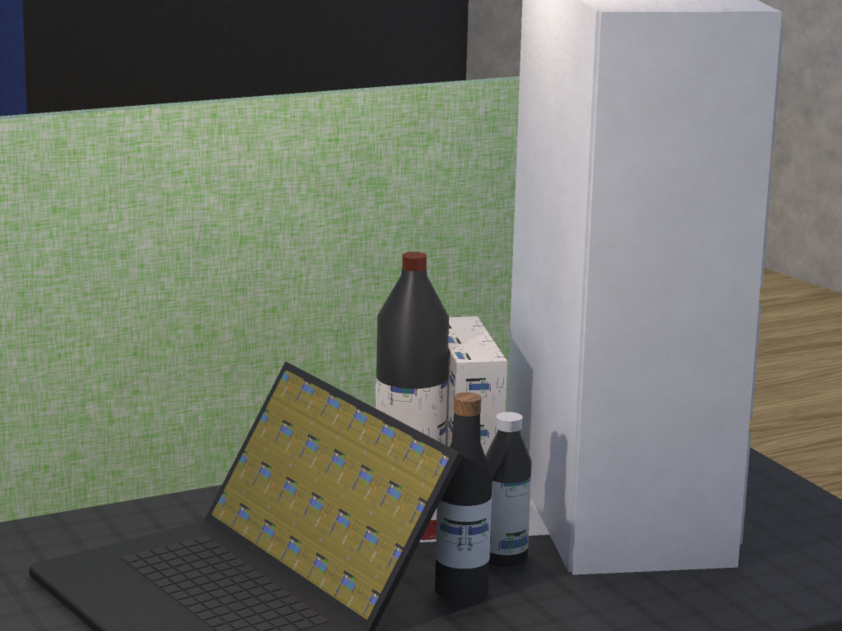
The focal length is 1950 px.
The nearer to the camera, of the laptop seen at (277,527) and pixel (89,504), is the laptop seen at (277,527).
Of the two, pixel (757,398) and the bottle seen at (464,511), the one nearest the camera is the bottle seen at (464,511).
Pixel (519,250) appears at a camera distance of 2.48 metres.
